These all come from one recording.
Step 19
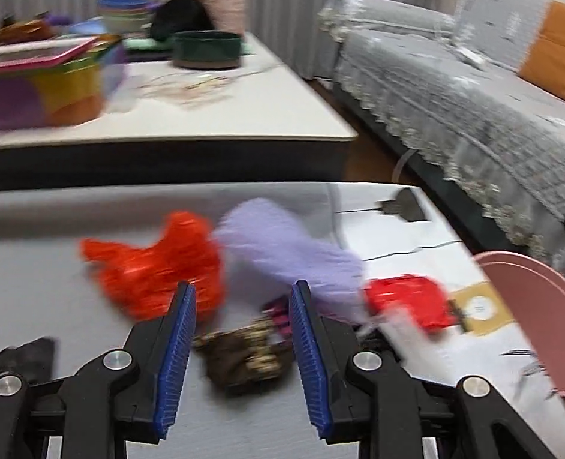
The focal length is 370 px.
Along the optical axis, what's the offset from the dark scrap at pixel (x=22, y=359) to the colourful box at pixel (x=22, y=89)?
10.3 centimetres
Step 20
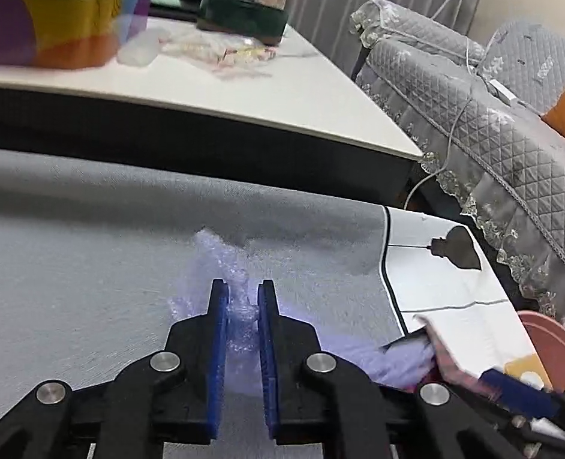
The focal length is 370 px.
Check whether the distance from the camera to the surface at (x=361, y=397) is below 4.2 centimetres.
No
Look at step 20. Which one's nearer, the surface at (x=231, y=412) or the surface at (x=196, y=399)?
The surface at (x=196, y=399)
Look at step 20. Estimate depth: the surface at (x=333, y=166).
30.5 centimetres
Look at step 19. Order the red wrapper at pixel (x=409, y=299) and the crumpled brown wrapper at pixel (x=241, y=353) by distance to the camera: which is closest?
The crumpled brown wrapper
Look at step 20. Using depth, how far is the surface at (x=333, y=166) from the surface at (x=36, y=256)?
24.6 centimetres
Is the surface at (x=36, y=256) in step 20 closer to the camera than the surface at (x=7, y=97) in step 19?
Yes
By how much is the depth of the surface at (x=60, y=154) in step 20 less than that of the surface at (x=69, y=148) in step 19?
8.5 centimetres
